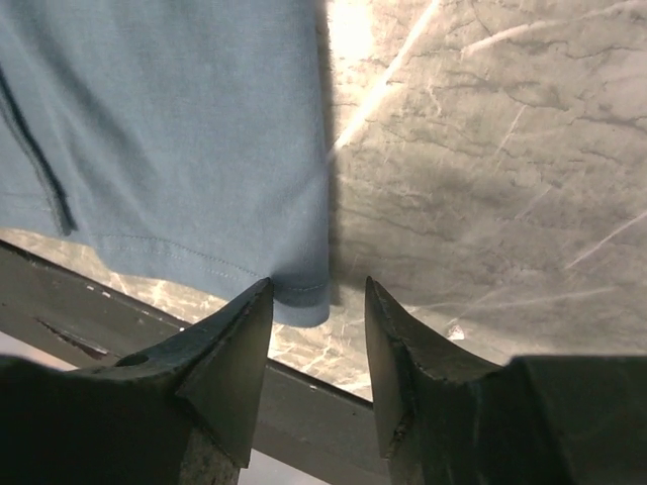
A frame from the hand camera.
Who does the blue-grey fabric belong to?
I can't tell who owns it from the photo.

From this vantage point, how far off is point (49, 134)? A rough figure will do. Spell it out.
sixteen centimetres

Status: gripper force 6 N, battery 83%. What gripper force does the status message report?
It reports a gripper force of 6 N.

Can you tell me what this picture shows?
Two dark gripper fingers are positioned around the hemmed corner of a blue-grey piece of fabric on a marbled surface.

How far off is the t-shirt at (172, 131) from whoever took this picture? A rough figure will do. Spell it out.
thirteen centimetres

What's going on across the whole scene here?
A blue-grey piece of fabric with stitched hems lies on a shiny, marble-patterned surface with pale streaks and dark veins. Two dark gripper fingers reach in from the bottom, near one corner of the fabric. A dark edge runs diagonally along the lower left, with a paler area beyond it.

Roughly how far is point (183, 222) from the t-shirt at (172, 131) in the actual scene? A rough figure will do. Spell it out.
four centimetres

